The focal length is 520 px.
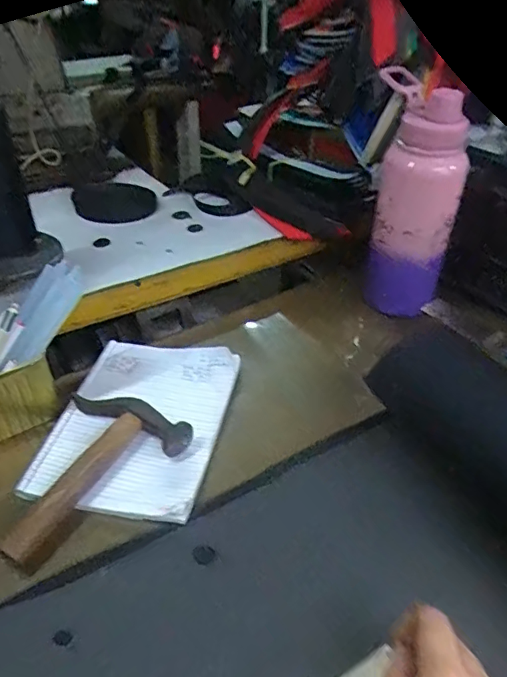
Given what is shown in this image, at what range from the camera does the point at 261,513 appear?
1.419ft

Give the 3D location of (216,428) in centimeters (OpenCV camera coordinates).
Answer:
(-3.6, 8.6, 50.0)

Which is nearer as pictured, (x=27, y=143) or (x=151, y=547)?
(x=151, y=547)

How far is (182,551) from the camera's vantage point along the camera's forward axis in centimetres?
40.4

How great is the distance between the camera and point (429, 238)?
589mm

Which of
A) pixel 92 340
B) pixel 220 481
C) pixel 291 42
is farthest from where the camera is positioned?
pixel 291 42

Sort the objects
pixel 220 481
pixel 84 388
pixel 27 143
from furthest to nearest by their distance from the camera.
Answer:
pixel 27 143, pixel 84 388, pixel 220 481

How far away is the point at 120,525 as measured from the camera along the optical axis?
44.5cm

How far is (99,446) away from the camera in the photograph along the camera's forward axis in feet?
1.478

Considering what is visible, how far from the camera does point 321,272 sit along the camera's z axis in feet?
2.456

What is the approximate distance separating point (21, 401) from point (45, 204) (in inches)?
12.36

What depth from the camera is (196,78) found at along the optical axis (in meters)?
1.073

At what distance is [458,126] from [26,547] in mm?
550

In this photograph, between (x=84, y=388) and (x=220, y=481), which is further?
(x=84, y=388)

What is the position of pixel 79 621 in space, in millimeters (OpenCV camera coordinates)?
(-123, 199, 365)

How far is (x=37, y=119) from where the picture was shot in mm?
710

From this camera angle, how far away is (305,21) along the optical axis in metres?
0.773

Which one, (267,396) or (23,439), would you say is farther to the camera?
(267,396)

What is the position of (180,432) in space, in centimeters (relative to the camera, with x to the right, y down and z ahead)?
(-6.5, 8.4, 46.4)

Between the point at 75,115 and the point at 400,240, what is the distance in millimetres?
586

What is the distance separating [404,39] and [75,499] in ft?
2.072

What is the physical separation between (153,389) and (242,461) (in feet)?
0.382

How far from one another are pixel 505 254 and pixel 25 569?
57.4 cm
